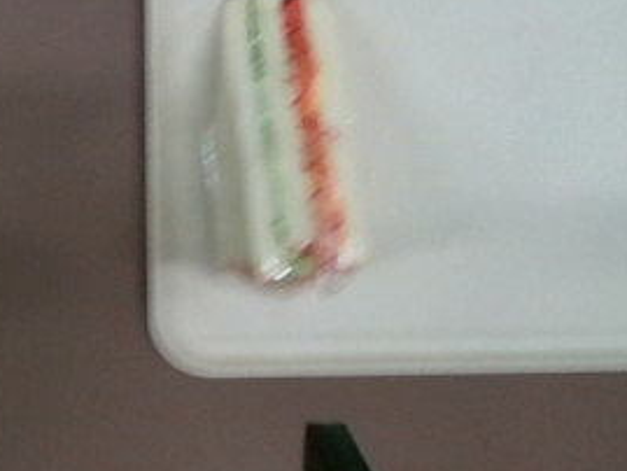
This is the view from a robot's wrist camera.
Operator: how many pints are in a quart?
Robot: there are 2 pints in a quart.
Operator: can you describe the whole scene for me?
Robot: a wrapped sandwich with green and red filling rests on a white tray with rounded corners. the tray sits on a plain brownish surface, and a dark gripper tip pokes in at the bottom. the picture is a bit blurry.
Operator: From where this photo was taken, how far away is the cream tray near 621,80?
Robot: 47.8 centimeters.
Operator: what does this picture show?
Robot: it shows a plastic-wrapped sandwich lying on a white tray on a brownish surface.
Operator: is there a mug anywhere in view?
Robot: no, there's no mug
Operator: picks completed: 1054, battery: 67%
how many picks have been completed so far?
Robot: 1054 picks
